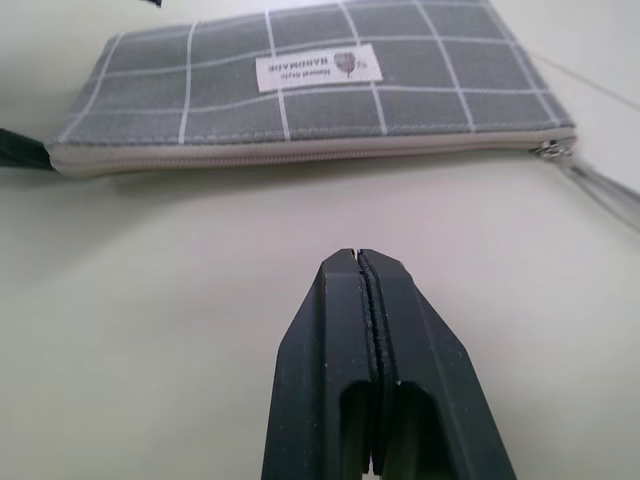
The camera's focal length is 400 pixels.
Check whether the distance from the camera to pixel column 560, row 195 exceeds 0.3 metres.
no
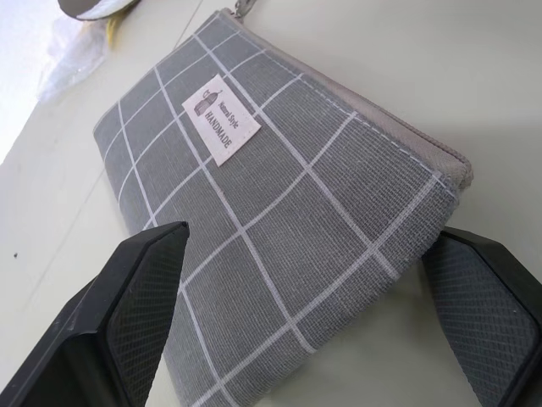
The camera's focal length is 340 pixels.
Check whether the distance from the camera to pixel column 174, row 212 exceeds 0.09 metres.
yes
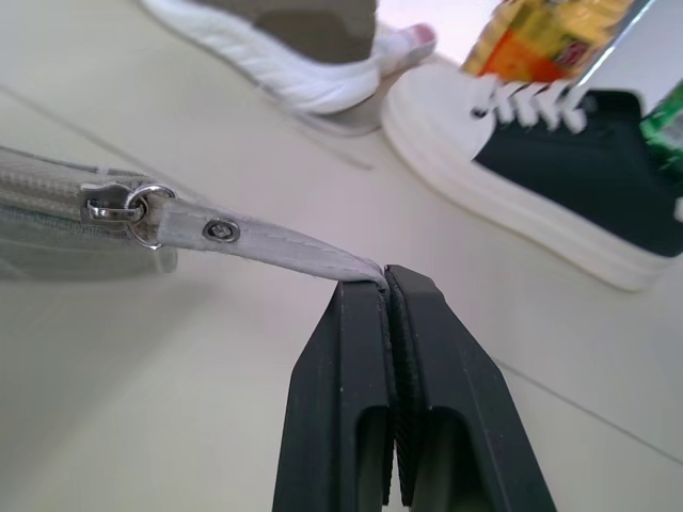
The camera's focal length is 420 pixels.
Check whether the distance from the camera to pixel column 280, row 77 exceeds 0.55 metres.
no
